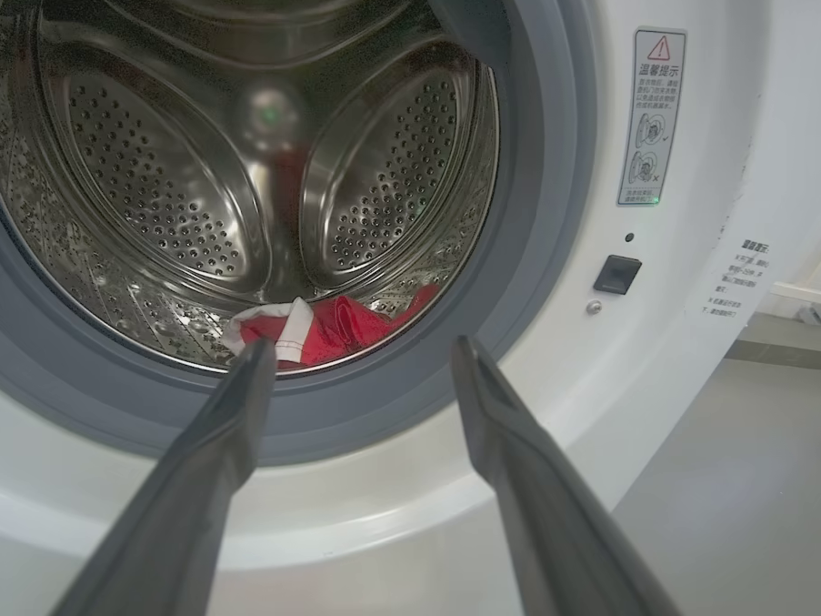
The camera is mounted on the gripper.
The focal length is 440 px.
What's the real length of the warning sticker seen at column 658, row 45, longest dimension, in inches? 3 in.
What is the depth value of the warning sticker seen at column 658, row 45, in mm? 191 mm.
